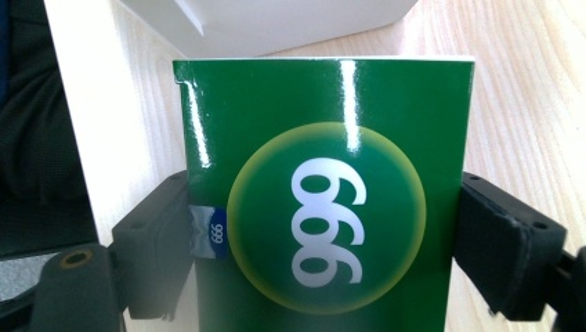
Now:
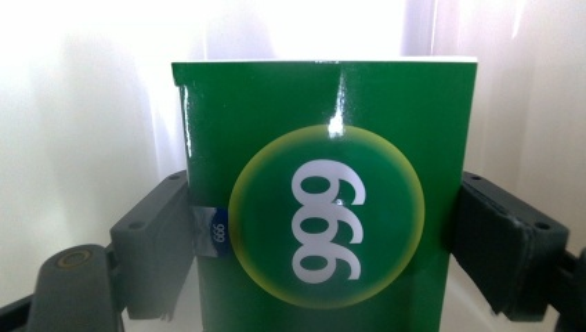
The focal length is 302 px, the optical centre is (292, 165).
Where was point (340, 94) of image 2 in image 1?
moved
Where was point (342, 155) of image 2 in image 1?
moved
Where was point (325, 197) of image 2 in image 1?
moved
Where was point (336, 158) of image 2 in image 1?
moved
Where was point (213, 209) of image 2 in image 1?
moved
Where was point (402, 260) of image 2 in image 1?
moved
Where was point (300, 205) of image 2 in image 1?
moved
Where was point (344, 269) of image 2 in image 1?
moved
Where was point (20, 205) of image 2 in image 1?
[70, 97]
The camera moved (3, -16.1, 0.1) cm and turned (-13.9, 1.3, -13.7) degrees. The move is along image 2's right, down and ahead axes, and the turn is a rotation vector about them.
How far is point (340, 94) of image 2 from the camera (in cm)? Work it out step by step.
In image 1: it moved, so can't triangulate
Depth ≈ 7.1 cm
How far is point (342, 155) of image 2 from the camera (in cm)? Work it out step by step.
In image 1: it moved, so can't triangulate
Depth ≈ 7.4 cm
